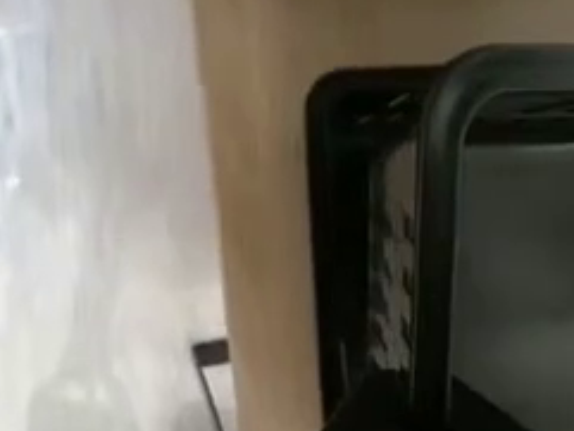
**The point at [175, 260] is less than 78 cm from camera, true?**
yes

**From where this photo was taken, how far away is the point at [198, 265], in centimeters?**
35.0 cm

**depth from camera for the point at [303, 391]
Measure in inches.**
7.3 in

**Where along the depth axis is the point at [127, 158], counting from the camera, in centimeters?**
33.9 cm

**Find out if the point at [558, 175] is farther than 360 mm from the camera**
no

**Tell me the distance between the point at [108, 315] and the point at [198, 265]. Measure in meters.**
0.045 m

